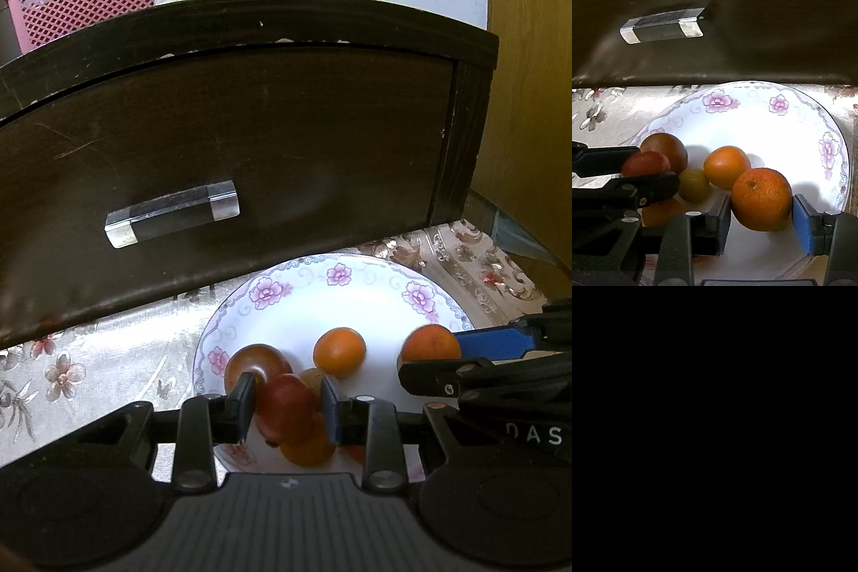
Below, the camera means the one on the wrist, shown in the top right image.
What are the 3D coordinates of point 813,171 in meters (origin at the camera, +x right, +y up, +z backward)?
(0.068, -0.020, -0.195)

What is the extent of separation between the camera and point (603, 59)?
33.5cm

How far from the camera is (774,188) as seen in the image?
134 mm

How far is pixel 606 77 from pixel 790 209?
0.312 metres

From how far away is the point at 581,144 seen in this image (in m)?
0.179

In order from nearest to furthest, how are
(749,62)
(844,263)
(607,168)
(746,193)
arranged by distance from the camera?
(844,263) < (746,193) < (607,168) < (749,62)

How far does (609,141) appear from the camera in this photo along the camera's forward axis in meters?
0.313

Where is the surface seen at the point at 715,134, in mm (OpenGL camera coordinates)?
(1, 7, -254)

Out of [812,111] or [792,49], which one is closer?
[812,111]

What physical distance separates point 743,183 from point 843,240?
0.230 ft

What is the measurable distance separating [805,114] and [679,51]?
14.5cm

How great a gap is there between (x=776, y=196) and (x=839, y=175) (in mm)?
58

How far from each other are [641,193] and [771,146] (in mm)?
110

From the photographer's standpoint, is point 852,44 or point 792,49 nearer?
point 852,44

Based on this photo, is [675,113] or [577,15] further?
[577,15]

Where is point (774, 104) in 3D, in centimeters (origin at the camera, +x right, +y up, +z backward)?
(4.8, 3.1, -23.4)

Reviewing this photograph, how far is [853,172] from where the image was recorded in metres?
0.196

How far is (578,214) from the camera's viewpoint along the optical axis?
112 mm

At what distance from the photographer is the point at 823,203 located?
170 mm

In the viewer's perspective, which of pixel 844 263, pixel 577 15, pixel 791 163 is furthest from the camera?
pixel 577 15

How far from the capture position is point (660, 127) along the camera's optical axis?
0.852ft

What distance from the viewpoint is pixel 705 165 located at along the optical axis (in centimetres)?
21.5

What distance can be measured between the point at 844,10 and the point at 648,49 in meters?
0.201
